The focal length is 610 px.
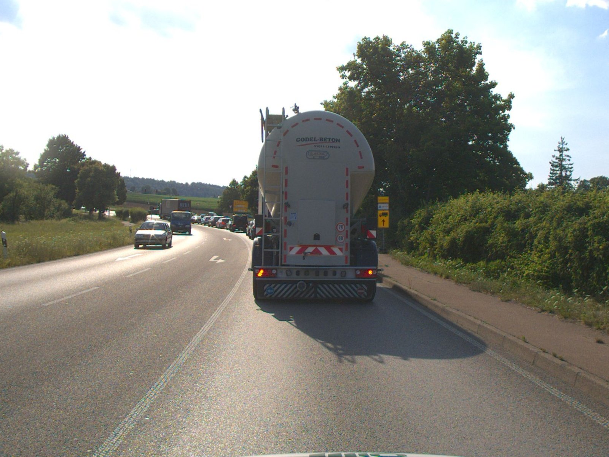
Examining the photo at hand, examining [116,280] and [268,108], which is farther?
[116,280]

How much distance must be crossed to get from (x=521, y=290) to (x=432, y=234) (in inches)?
402

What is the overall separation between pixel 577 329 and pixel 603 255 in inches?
120

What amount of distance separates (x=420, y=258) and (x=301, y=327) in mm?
15275

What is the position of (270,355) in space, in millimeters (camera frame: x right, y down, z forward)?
(-398, 1434, 7328)

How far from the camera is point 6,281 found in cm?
1535

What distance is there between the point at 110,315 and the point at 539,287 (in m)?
8.15

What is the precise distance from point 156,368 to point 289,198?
6.12m

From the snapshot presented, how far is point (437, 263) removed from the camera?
20905 mm

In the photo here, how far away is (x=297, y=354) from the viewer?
734 cm

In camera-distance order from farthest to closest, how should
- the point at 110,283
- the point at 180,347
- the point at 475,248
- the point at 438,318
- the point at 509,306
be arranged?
1. the point at 475,248
2. the point at 110,283
3. the point at 509,306
4. the point at 438,318
5. the point at 180,347

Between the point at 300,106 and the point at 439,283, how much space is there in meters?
5.92

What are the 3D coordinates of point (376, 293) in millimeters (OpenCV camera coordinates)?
(1676, 1435, 14277)

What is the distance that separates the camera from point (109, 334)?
28.2ft

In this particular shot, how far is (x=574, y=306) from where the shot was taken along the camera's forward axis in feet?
31.5

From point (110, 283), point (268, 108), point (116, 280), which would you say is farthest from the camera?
point (116, 280)

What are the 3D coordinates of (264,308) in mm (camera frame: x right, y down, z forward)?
(-746, 1427, 11592)

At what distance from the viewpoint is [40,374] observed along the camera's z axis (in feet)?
20.8

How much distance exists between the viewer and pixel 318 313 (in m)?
10.8

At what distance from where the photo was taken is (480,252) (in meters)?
17.9

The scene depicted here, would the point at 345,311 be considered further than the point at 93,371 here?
Yes

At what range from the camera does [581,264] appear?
11.6m

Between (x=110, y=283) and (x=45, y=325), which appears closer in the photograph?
(x=45, y=325)
